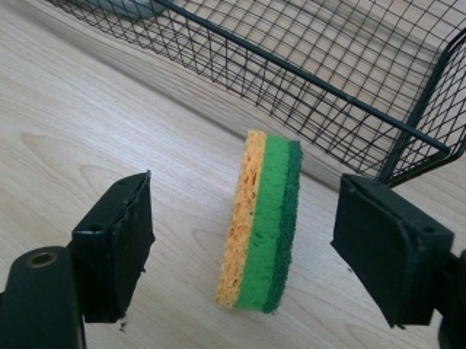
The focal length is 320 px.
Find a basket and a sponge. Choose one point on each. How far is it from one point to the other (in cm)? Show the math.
Basket: at (372, 73), depth ≈ 25.5 cm
Sponge: at (261, 233), depth ≈ 12.2 cm
Offset across the image ≈ 15.1 cm
Depth offset = 25.5 - 12.2 = 13.3 cm
Straight-line distance = √(offset across the image² + depth offset²) = √(15.1² + 13.3²) = 20.1 cm
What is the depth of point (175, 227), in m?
0.22
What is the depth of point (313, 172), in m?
0.23
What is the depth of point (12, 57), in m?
0.27
